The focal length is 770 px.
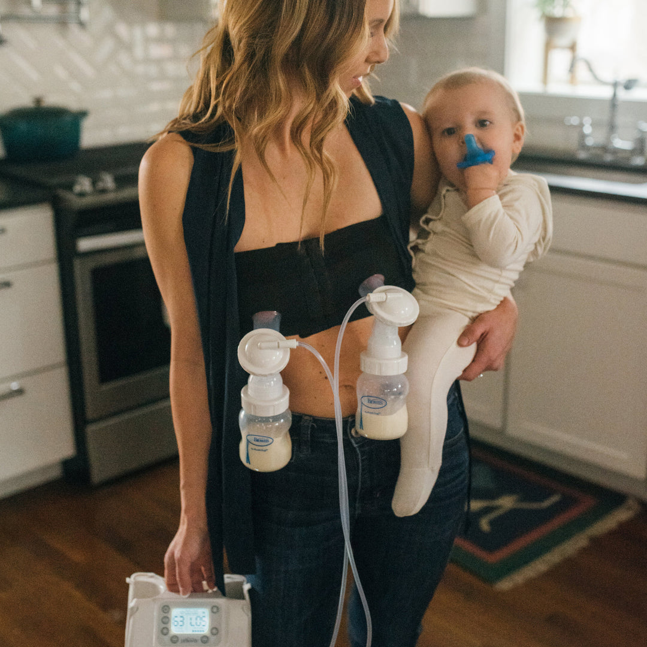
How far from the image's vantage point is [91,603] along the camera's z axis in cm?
211

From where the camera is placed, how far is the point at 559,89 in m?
3.11

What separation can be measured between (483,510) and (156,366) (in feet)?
4.04

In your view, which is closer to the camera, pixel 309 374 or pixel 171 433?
pixel 309 374

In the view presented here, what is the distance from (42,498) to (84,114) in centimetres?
144

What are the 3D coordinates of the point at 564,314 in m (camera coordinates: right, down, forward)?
(0.78, -0.03, 2.47)

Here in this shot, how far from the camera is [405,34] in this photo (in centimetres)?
331

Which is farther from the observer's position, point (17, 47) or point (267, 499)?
point (17, 47)

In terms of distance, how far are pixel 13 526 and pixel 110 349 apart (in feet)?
2.11

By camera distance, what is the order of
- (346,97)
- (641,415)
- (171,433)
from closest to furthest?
(346,97) < (641,415) < (171,433)

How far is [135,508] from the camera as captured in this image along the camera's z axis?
101 inches

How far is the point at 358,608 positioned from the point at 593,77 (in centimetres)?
225

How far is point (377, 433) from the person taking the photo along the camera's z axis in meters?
0.94

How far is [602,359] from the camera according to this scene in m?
2.41

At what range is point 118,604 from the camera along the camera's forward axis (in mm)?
2100

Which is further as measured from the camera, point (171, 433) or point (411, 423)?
point (171, 433)

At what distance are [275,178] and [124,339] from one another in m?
1.67

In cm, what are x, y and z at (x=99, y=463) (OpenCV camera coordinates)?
(-78, 49, 266)

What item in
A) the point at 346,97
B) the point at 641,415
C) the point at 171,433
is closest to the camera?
the point at 346,97

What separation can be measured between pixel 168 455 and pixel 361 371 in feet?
6.31

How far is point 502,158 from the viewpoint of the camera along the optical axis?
4.09 feet

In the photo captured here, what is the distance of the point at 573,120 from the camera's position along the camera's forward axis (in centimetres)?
292

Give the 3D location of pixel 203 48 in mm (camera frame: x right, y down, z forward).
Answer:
(-162, -370, 1031)
